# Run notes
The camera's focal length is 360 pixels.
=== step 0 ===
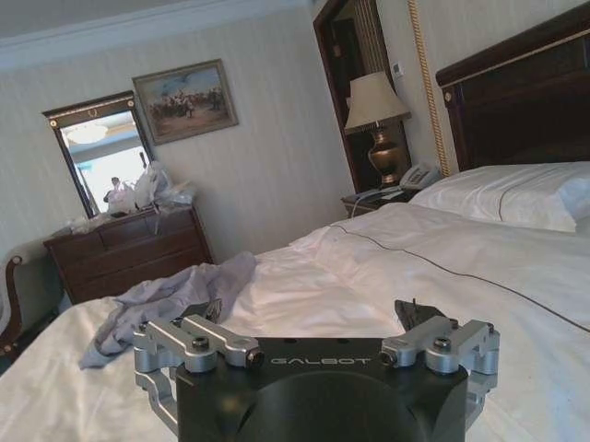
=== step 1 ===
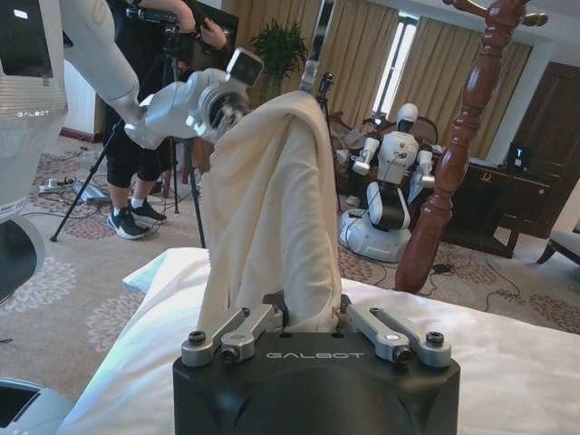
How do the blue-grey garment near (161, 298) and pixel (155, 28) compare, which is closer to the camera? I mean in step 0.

the blue-grey garment near (161, 298)

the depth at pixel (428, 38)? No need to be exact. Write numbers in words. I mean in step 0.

one hundred ninety-eight centimetres

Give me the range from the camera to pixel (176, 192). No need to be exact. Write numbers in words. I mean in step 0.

two hundred ninety-three centimetres

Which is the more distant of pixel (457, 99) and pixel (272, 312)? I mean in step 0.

pixel (457, 99)

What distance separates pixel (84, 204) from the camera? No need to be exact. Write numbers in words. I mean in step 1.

two hundred thirty-five centimetres

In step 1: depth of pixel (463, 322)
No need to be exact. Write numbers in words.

eighty-eight centimetres

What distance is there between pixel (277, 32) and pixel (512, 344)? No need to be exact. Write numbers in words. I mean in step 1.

four hundred twenty-two centimetres

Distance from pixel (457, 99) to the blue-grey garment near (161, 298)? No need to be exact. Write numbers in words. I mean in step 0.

one hundred sixty-eight centimetres

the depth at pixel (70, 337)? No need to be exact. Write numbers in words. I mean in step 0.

one hundred twenty-one centimetres

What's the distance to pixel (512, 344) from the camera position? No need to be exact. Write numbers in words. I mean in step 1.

eighty-three centimetres

